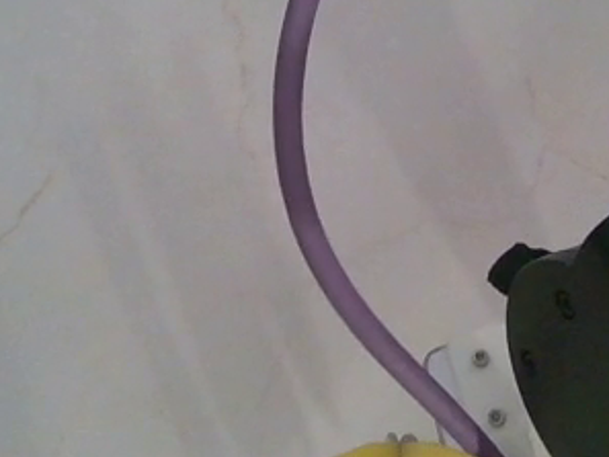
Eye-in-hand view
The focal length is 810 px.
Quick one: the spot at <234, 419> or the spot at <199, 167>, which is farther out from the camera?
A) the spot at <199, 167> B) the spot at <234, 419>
A)
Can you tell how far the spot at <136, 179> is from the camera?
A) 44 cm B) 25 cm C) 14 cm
A)
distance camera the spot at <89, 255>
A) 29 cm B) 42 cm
B)
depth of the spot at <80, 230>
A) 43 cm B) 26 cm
A)
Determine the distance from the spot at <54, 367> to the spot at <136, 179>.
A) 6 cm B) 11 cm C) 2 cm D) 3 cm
B)
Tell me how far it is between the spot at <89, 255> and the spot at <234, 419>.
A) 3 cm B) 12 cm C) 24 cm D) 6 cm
B)
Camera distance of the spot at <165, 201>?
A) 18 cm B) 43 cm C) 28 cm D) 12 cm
B)
